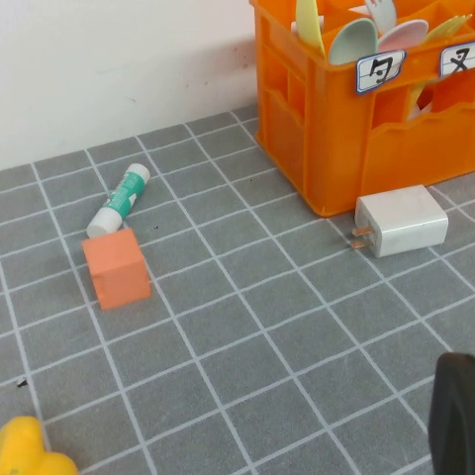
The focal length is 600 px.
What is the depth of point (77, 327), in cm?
40.8
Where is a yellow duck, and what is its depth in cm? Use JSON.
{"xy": [18, 454], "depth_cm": 30.0}
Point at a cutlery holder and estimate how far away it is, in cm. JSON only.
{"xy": [345, 142], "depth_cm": 43.8}
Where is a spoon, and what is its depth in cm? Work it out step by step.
Pixel: (354, 42)
Opposite edges: (330, 48), (376, 33)
Apparent span = sqrt((376 - 330)^2 + (48 - 33)^2) = 48 px
Actual span ≈ 3.1 cm
Distance from the camera = focal length * actual span / apparent span = 600 * 3.1 / 48 = 38.8 cm
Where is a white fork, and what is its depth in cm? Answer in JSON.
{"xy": [381, 14], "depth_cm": 45.5}
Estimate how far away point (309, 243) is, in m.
0.461
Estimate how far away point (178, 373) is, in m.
0.378
